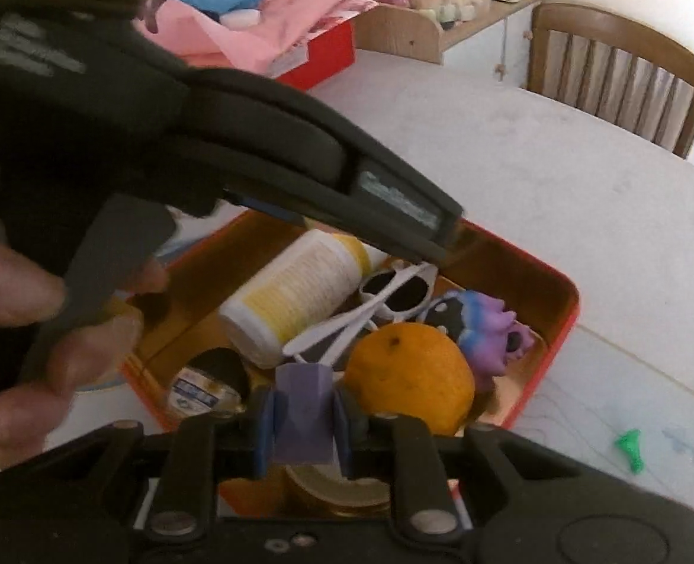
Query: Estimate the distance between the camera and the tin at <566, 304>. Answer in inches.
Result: Around 8.0 inches.
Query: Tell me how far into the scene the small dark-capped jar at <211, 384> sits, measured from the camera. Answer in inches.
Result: Around 8.6 inches.
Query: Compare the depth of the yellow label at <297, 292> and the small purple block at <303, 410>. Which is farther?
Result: The yellow label.
